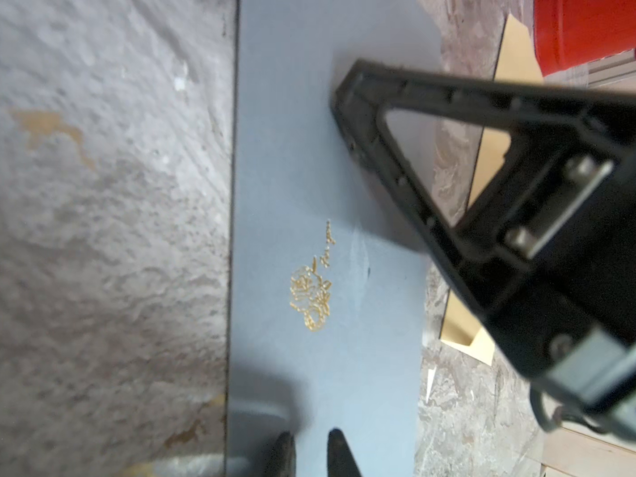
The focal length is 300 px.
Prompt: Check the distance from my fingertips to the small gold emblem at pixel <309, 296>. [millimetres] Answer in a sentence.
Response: Measured from the fingertips, the small gold emblem at pixel <309, 296> is 43 millimetres away.

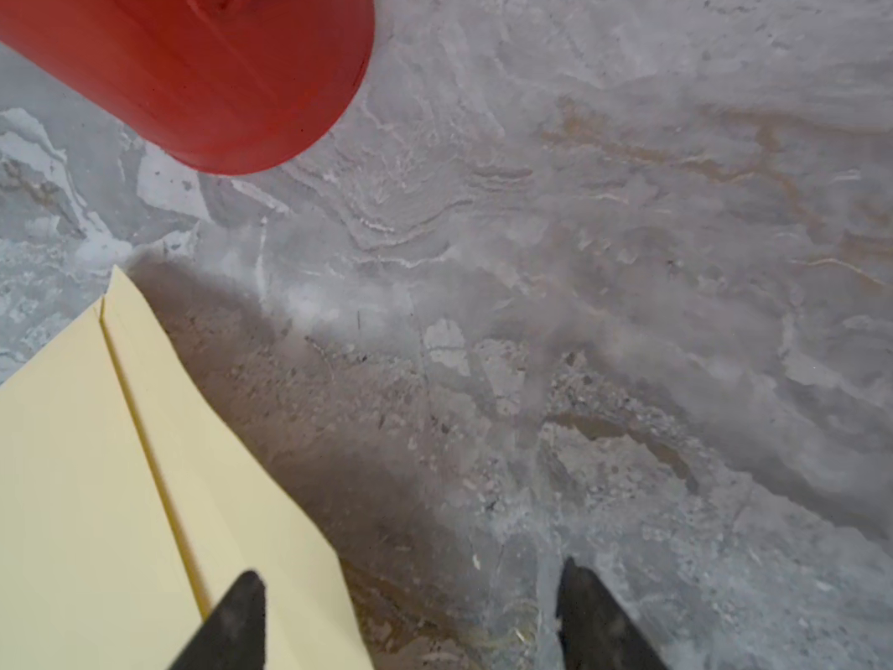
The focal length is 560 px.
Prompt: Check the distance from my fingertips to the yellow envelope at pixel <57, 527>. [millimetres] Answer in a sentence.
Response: Measured from the fingertips, the yellow envelope at pixel <57, 527> is 150 millimetres away.

